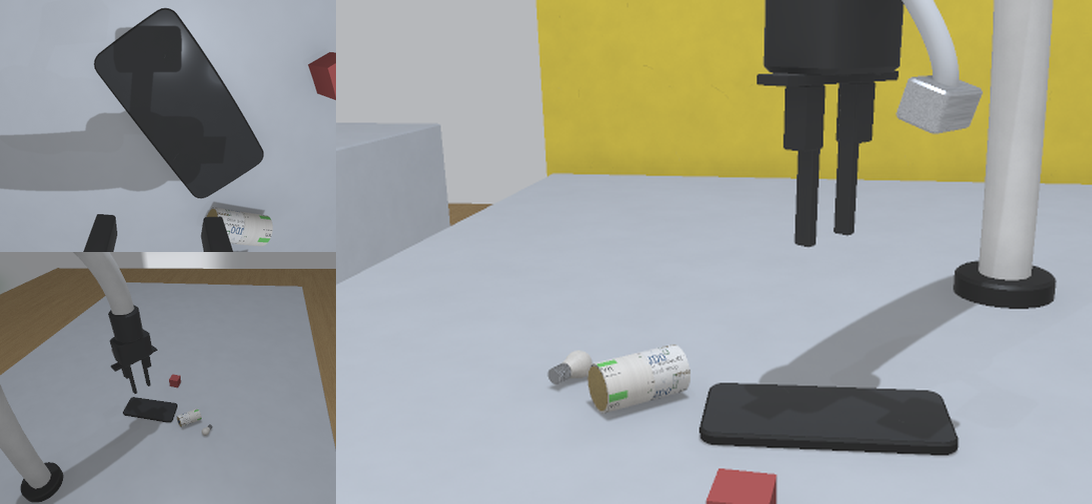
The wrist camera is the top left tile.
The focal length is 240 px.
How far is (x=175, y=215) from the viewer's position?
0.742 feet

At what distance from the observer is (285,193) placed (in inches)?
8.87

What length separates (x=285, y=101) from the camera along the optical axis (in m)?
0.20

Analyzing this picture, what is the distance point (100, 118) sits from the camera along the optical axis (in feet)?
0.64

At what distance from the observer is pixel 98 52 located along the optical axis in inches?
6.96

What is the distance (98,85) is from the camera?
0.606 feet

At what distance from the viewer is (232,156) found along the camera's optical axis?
20.0 cm

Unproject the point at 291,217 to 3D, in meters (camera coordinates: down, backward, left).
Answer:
(0.104, -0.237, -0.142)

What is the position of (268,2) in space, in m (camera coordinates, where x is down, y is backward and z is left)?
(-0.101, -0.168, -0.083)

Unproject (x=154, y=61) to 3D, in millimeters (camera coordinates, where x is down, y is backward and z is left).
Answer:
(-47, -173, 10)

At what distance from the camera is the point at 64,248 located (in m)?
0.24

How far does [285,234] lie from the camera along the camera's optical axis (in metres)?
0.24
